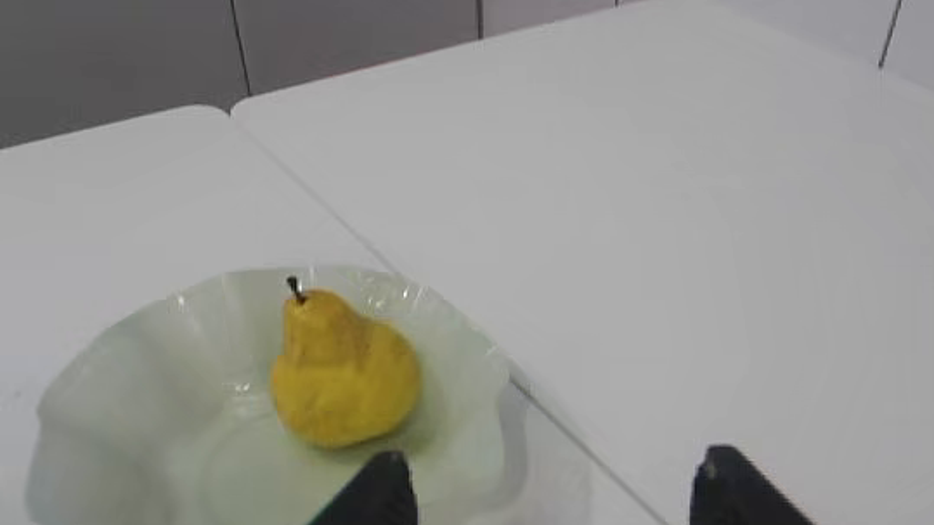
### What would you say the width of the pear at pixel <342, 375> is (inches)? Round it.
3 in

